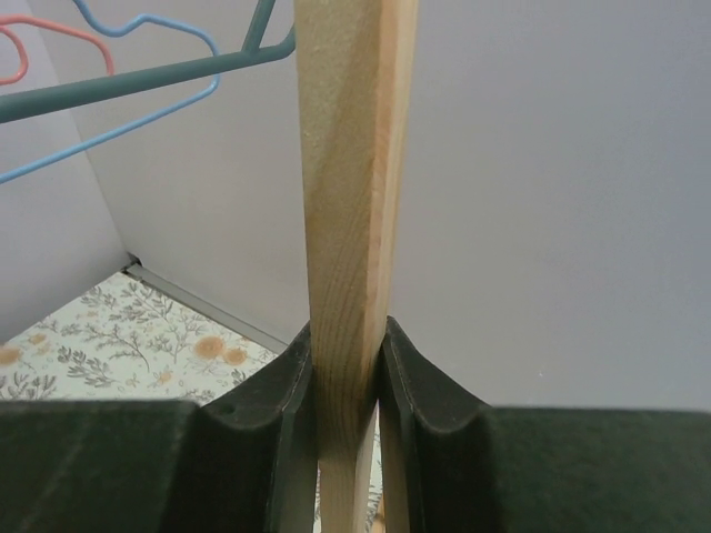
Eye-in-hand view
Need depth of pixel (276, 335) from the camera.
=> Approx. 62.4 centimeters.
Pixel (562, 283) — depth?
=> Approx. 35.4 centimeters.
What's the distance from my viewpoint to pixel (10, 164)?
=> Approx. 55.2 centimeters.
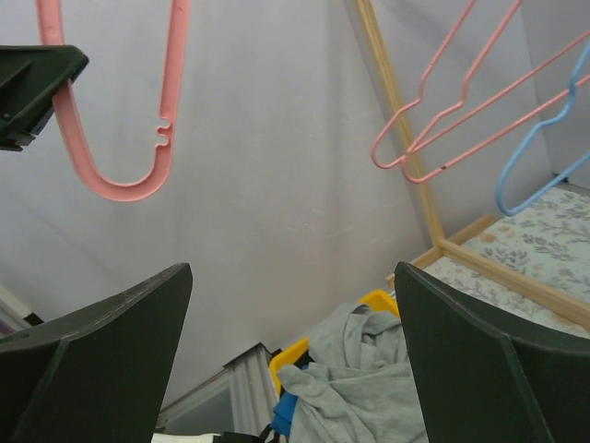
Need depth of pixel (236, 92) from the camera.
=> Approx. 59.0 centimeters.
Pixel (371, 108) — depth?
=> Approx. 64.8 centimeters.
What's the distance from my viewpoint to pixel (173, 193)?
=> Approx. 62.6 centimeters.
